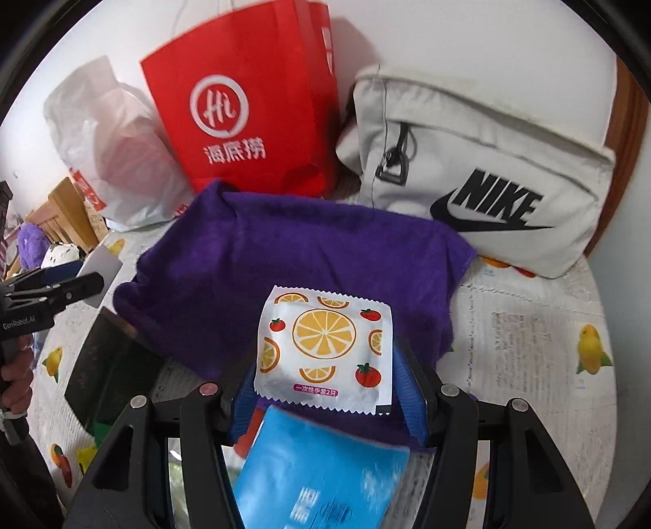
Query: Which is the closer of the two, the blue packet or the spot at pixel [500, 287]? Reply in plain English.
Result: The nearer to the camera, of the blue packet and the spot at pixel [500, 287], is the blue packet.
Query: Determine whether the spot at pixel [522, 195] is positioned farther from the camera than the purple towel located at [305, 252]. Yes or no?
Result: No
